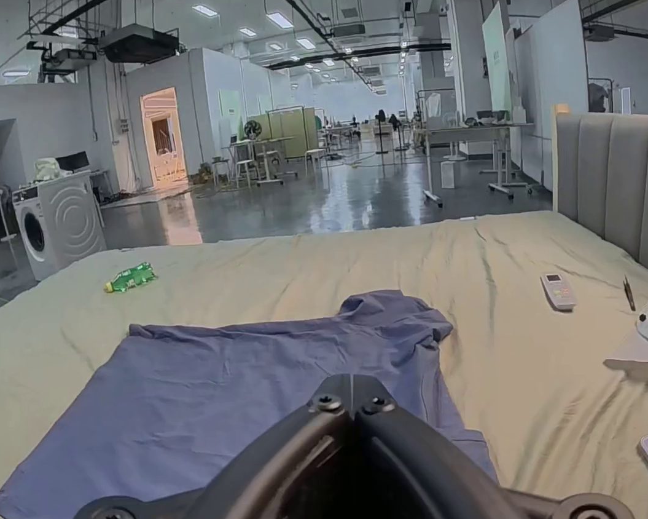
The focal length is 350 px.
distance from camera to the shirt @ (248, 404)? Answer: 489 mm
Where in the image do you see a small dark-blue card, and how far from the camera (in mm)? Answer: Not in this picture
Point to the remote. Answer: (559, 290)
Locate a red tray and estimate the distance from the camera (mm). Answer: Not in view
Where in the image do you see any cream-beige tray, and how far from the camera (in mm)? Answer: No cream-beige tray in this image
